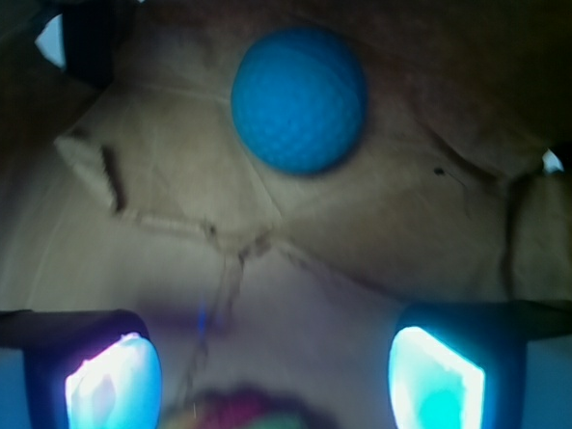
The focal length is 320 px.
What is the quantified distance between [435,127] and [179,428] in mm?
120

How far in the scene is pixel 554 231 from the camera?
0.310 feet

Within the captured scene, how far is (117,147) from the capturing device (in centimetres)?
10.0

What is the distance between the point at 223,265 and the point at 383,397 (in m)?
0.063

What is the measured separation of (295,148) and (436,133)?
0.176 feet

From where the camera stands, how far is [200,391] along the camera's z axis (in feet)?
0.300

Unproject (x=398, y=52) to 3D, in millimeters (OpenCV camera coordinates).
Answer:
(34, -49, 97)

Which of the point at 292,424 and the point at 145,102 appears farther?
the point at 145,102

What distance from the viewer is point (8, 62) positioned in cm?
9.0

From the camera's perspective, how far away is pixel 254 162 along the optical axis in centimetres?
10.9

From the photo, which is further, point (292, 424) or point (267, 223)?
point (267, 223)

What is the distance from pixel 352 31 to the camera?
9.6 centimetres

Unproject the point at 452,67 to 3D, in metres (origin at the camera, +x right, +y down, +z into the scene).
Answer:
(0.049, -0.043, 0.093)

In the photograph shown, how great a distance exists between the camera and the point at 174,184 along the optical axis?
0.338 ft

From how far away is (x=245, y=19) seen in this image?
0.103 metres

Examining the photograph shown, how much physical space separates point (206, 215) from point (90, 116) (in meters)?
0.053

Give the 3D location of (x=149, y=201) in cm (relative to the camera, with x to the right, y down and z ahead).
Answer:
(-4.3, -0.4, 9.7)

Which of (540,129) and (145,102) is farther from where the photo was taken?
(145,102)

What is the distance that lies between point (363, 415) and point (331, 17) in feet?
0.392

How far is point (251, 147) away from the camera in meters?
0.095

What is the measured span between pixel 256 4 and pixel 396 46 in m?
0.045
